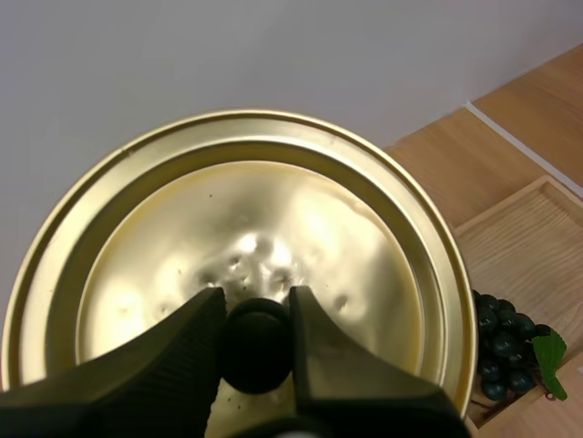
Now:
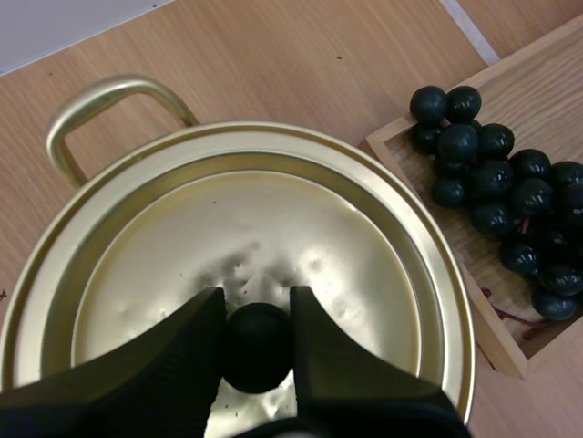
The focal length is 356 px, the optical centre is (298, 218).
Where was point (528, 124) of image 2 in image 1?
[476, 270]
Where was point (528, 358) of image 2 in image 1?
[479, 428]
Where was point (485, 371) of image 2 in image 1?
out of view
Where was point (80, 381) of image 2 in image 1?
on the gripper
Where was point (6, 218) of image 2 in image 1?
hidden
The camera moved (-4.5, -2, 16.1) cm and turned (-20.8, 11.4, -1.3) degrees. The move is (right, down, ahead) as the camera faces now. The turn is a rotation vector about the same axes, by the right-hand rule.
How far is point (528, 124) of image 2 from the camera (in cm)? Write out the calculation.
In image 1: (476, 270)
Lens distortion: small
Corrected for the turn = (476, 270) rotated by (20.8, -11.4, 1.3) degrees = (396, 143)
Shift in x = 396 - 528 = -132 px
Pixels from centre = 396 - 298 = 98 px
Depth = (focal length * move right - pixels from centre * move ahead) / shift = (356 * (-4.5) - 98 * 16.1) / (-132) = (-1602 - 1577.8) / (-132) = -3179.8 / (-132) = 24.1 cm
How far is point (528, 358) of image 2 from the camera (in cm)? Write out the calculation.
In image 1: (479, 428)
Lens distortion: small
Corrected for the turn = (479, 428) rotated by (20.8, -11.4, 1.3) degrees = (378, 273)
Shift in x = 378 - 528 = -150 px
Pixels from centre = 378 - 298 = 80 px
Depth = (focal length * move right - pixels from centre * move ahead) / shift = (356 * (-4.5) - 80 * 16.1) / (-150) = (-1602 - 1288) / (-150) = -2890 / (-150) = 19.3 cm
